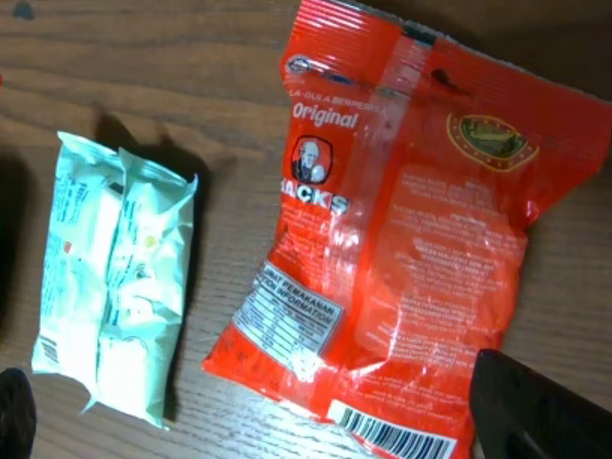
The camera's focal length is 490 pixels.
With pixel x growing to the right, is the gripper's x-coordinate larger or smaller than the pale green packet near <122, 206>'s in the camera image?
larger
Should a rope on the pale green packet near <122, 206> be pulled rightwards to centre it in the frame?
yes
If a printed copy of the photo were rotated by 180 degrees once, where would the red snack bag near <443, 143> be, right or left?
left
